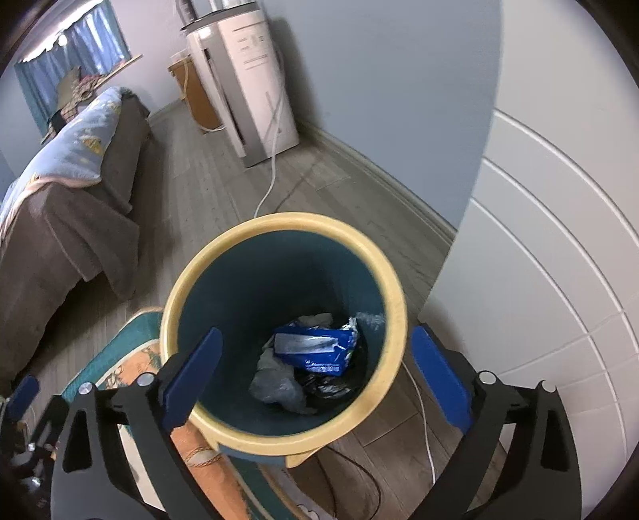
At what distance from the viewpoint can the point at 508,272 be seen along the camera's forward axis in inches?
7.06

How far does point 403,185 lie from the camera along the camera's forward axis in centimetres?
55.7

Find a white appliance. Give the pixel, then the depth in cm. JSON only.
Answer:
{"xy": [256, 80], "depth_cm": 62.6}

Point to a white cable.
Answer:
(272, 180)

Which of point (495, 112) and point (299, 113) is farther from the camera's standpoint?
point (299, 113)

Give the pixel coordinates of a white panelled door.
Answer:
(559,280)

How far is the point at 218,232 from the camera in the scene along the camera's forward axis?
70.2 centimetres

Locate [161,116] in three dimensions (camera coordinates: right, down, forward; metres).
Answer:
(-1.756, -1.646, 2.019)

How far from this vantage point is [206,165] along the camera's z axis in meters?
0.965

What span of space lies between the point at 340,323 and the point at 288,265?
0.173 m

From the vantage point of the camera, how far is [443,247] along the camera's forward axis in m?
0.510

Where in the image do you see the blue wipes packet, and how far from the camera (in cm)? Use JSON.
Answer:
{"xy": [316, 346], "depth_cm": 38.5}

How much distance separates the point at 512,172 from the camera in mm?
130

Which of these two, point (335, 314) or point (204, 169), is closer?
point (335, 314)

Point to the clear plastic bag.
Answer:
(276,384)

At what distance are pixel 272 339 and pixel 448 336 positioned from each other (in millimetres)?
305

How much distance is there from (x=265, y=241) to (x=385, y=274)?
15.9 centimetres

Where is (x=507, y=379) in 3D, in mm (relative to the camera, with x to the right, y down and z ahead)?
(257, 159, 229)

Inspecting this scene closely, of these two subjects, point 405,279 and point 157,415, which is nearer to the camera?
point 157,415

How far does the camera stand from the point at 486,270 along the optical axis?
21.0 cm

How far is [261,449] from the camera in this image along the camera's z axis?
0.516ft

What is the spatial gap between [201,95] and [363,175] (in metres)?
1.081
